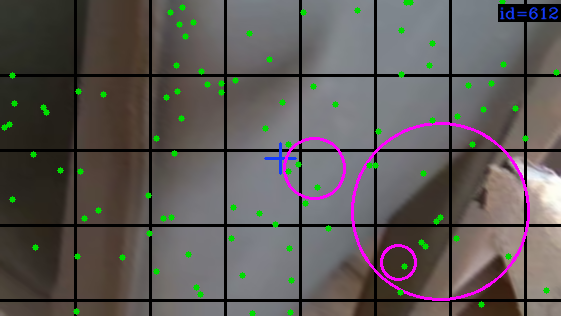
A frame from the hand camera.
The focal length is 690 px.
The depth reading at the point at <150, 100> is 5.6 in.
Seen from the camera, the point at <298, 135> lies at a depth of 8.0 in.
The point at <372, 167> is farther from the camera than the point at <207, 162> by 4.4 in.
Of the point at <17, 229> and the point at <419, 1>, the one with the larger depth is the point at <17, 229>.
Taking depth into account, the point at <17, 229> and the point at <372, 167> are 5.7 in apart.
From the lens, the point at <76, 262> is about 7.6 in away.
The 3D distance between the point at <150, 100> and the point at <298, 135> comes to 2.7 in.
